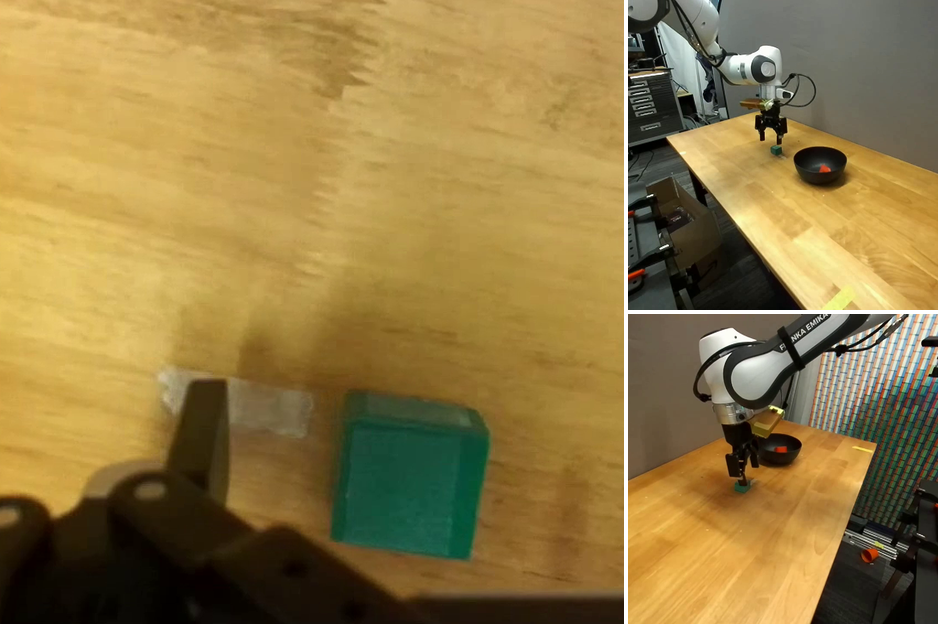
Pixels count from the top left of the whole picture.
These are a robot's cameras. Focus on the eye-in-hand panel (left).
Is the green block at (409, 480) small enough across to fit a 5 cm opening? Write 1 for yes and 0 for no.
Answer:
1
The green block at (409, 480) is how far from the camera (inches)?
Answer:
7 in
